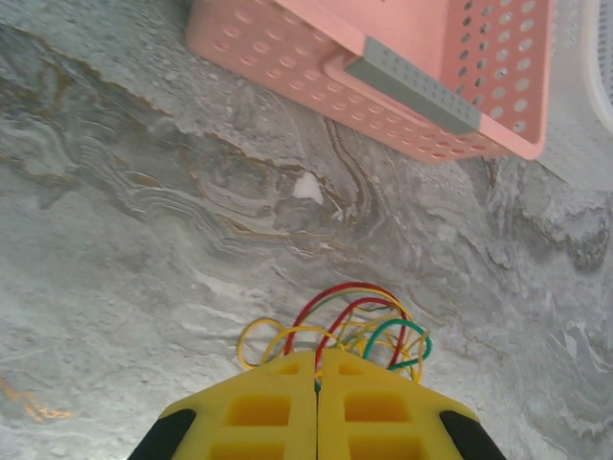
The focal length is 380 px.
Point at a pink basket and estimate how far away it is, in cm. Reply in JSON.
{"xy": [418, 91], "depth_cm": 16.7}
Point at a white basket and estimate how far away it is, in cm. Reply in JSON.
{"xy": [578, 153], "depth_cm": 31.4}
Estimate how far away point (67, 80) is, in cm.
16.5
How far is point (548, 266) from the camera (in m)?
0.39
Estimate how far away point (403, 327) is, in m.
0.26
